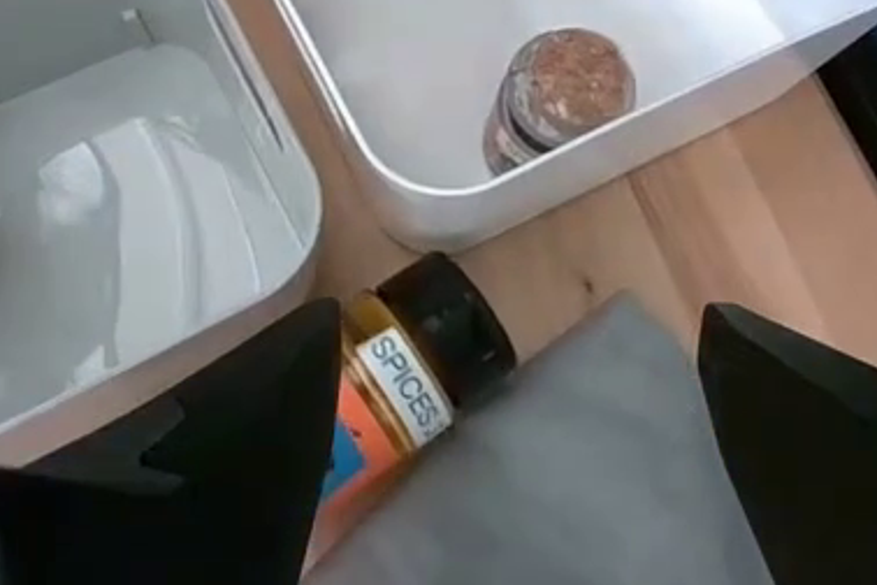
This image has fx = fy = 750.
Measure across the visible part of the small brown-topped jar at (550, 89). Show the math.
Physical span ~ 4.9 cm
Opposite edges: (488, 119), (622, 56)
Apparent span = sqrt((622 - 488)**2 + (119 - 56)**2) = 148 px
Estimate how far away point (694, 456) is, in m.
0.225
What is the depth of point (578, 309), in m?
0.262
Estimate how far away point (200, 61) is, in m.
0.280
